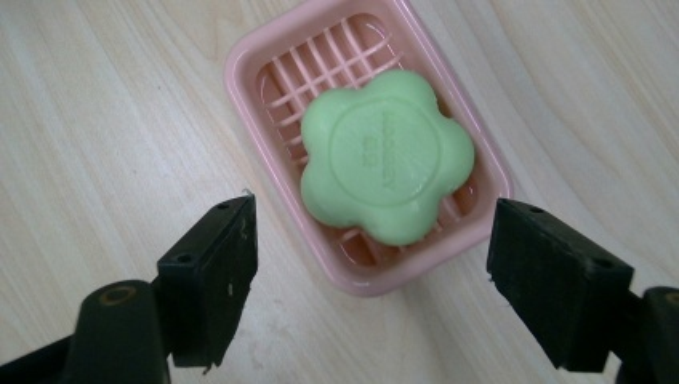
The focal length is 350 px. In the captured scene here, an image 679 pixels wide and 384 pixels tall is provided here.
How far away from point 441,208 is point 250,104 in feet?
0.301

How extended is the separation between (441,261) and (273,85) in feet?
0.364

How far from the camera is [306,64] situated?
0.164 m

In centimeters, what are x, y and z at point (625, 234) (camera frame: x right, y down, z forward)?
(13.5, 2.0, 16.2)

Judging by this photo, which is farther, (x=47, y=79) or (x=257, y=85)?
(x=47, y=79)

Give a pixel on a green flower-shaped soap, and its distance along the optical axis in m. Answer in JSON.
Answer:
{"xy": [386, 157], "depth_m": 0.119}

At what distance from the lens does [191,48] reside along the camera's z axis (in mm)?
178

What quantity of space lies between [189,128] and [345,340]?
0.131m

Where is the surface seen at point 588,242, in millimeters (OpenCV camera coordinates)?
(52, 10, 71)

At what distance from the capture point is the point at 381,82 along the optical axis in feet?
0.415

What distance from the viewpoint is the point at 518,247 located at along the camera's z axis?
84mm

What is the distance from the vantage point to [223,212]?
85 mm

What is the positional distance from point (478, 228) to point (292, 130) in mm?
90

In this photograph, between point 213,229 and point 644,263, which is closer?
point 213,229

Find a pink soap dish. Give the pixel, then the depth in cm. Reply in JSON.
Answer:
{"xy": [265, 55], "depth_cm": 14.7}

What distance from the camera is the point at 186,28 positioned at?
0.178 metres

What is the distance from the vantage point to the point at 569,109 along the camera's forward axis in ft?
0.542

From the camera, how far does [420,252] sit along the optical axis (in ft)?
0.448

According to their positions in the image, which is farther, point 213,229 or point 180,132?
point 180,132
